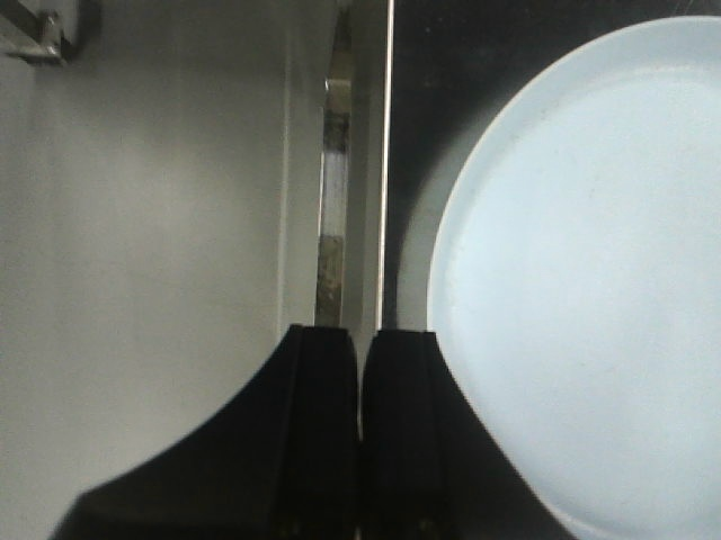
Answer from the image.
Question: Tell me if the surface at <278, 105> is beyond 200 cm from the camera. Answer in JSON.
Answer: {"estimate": false}

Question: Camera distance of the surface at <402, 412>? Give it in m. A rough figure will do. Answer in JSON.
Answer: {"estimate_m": 0.09}

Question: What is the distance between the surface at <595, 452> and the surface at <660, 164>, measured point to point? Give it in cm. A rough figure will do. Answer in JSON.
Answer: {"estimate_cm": 10}

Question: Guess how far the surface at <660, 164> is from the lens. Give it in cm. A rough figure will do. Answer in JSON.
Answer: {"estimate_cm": 19}

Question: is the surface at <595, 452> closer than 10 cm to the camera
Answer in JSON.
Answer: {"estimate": false}

